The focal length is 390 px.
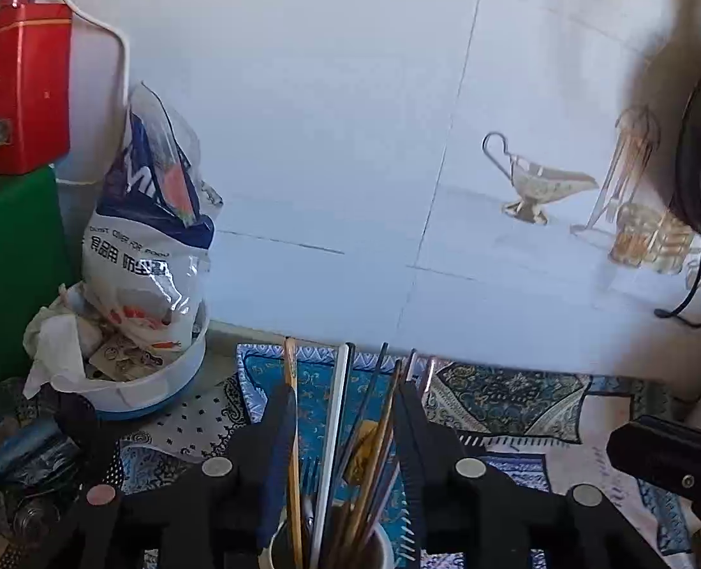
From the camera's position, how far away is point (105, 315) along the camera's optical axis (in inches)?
13.99

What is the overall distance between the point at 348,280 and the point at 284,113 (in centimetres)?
19.1

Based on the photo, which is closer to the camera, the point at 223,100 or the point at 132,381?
the point at 132,381

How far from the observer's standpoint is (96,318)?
0.391 meters

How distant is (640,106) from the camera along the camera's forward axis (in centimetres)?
28.7

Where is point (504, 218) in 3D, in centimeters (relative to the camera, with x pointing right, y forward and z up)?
(15.8, 37.6, 6.8)

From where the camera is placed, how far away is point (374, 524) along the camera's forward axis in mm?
242

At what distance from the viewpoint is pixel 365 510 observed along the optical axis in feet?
0.806

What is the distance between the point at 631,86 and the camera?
0.280m

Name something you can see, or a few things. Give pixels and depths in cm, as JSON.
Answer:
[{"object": "white stick", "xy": [330, 446], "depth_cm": 24.5}]

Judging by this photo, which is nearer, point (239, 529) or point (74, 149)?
point (239, 529)

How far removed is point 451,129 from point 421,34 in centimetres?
9.3

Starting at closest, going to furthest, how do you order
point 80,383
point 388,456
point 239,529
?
point 239,529 < point 388,456 < point 80,383

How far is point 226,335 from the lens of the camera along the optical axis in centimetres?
47.6

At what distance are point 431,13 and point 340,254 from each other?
0.261 meters

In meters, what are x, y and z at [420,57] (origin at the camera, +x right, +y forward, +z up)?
(0.063, 0.304, 0.203)

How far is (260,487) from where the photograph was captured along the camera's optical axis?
0.242 feet

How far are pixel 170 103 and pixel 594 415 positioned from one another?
672mm
